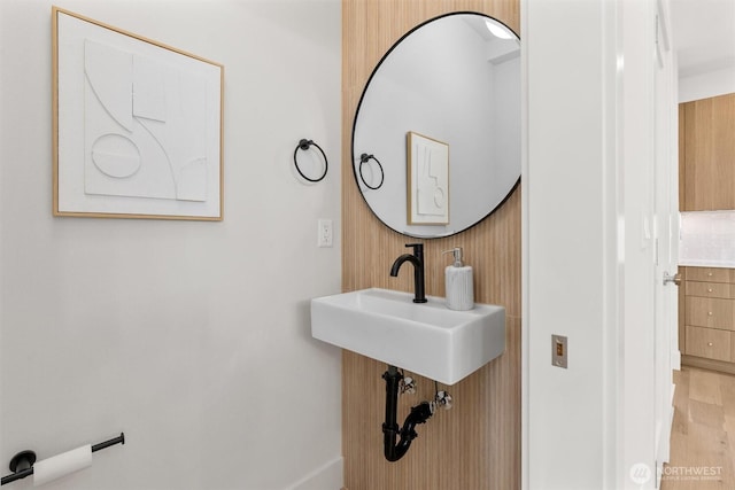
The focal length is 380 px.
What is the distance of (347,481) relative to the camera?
1685 mm

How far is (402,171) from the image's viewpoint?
1.48m

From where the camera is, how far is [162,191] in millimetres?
1141

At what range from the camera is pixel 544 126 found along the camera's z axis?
82 cm

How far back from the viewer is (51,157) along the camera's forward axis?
0.96 m

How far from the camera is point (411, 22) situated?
56.6 inches

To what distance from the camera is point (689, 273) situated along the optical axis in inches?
126

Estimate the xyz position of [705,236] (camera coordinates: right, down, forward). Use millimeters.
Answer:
(3088, -73, 3471)

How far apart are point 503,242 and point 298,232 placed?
0.78 m

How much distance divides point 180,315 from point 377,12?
1371 millimetres

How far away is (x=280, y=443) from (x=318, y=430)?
20 centimetres

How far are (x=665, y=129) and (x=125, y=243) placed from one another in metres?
2.49

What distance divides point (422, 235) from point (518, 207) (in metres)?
0.37

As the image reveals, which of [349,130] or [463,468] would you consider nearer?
[463,468]

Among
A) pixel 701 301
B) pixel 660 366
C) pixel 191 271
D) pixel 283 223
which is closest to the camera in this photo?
pixel 191 271

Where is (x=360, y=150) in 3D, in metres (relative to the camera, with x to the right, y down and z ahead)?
(-0.03, -0.40, 1.60)

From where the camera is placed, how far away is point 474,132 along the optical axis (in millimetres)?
1297

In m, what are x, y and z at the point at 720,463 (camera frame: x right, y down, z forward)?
(1.81, 1.12, 1.95)

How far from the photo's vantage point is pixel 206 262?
1.25m

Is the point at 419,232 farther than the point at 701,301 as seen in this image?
No

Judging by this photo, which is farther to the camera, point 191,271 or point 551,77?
point 191,271

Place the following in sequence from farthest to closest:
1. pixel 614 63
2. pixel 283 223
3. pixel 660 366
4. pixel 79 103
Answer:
pixel 660 366 > pixel 283 223 > pixel 79 103 > pixel 614 63

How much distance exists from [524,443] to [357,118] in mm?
1288
